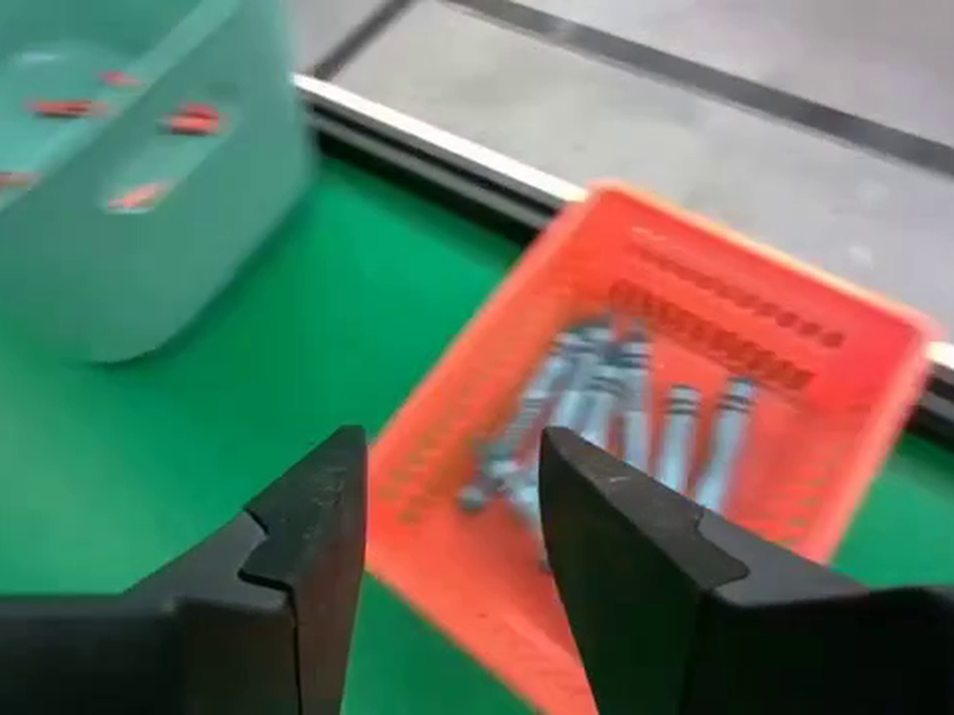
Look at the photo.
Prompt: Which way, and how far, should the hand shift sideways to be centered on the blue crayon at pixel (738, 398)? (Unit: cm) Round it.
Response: To line the gripper up with the blue crayon at pixel (738, 398), it needs to move 11 centimeters right.

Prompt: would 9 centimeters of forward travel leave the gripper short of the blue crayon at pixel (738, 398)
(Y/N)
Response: Y.

